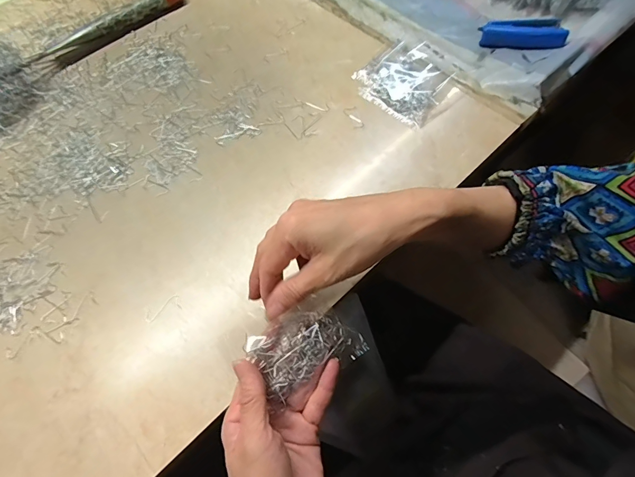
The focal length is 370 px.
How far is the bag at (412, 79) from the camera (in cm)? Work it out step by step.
Edges: (361, 96), (430, 46)
Physical span ≈ 10.9 cm
Span in pixels = √((430 − 361)² + (96 − 46)²) = 85 px
Distance = focal length × physical span / span in pixels = 370 × 10.9 / 85 = 47.4 cm
